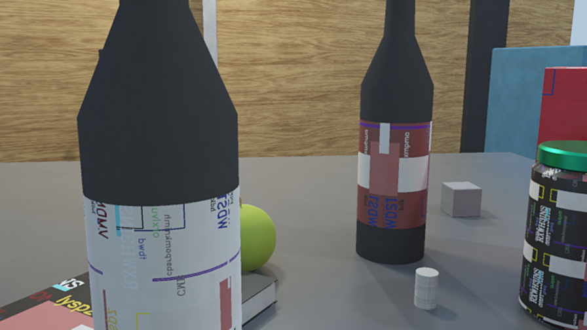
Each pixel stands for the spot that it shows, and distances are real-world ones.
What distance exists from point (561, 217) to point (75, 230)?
546mm

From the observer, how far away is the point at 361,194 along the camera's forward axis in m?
0.552

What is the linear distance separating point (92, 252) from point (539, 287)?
34.9cm

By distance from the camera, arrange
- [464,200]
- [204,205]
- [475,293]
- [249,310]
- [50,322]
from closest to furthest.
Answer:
[204,205], [50,322], [249,310], [475,293], [464,200]

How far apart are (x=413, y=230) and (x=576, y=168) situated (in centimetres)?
18.8

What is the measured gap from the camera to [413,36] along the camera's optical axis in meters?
0.521

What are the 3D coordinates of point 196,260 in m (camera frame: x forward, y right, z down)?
(0.235, -0.044, 0.044)

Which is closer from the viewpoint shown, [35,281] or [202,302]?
[202,302]

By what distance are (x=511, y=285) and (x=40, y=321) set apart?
413mm

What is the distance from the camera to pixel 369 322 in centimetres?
42.4

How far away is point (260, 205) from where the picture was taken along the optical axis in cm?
76.1

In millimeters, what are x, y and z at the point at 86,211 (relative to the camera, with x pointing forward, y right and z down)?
(240, -97, 22)

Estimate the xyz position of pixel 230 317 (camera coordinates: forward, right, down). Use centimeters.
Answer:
(25.7, -3.2, 7.6)

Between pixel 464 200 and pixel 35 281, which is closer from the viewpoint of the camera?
pixel 35 281

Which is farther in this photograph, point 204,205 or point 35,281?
point 35,281

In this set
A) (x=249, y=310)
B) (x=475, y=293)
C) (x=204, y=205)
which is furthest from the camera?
(x=475, y=293)

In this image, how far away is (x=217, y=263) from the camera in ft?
0.799

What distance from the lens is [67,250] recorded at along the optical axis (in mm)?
580

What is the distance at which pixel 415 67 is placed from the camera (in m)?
0.511

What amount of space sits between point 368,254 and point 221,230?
337 millimetres

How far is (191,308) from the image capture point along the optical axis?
0.780 ft

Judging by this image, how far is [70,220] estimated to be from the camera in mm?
687

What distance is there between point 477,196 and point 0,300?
0.574m
